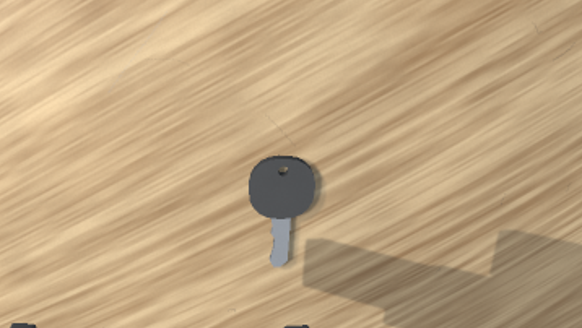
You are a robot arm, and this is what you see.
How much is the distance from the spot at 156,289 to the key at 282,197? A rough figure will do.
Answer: 69 millimeters
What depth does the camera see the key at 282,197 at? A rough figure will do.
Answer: 257 millimeters
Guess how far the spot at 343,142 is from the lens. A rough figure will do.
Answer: 255 millimeters
